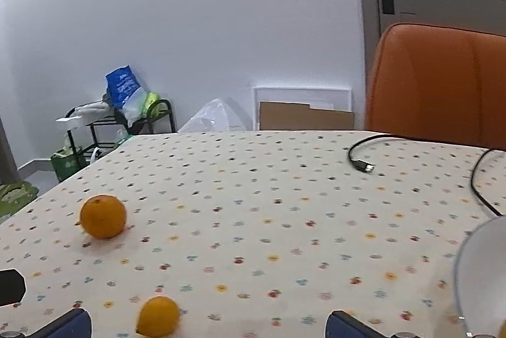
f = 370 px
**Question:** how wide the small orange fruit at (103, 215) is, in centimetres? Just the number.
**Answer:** 4.3

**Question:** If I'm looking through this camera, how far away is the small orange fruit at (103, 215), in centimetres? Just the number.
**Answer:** 31.5

